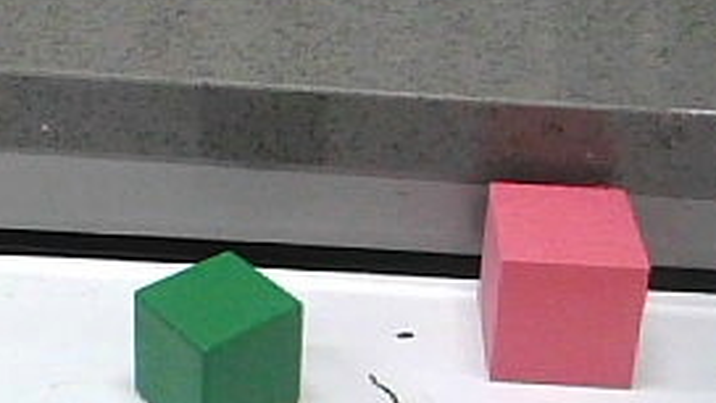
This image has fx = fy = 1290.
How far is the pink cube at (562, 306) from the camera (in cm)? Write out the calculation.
Actual size ≈ 8.1 cm
Endpoints: (557, 384), (570, 189)
Size in pixels = √((570 − 557)² + (384 − 189)²) = 195 px
Distance = focal length × actual size / size in pixels = 1290 × 8.1 / 195 = 53.6 cm
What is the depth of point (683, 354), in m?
0.559
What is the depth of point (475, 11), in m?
0.653
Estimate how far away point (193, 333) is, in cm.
47.9
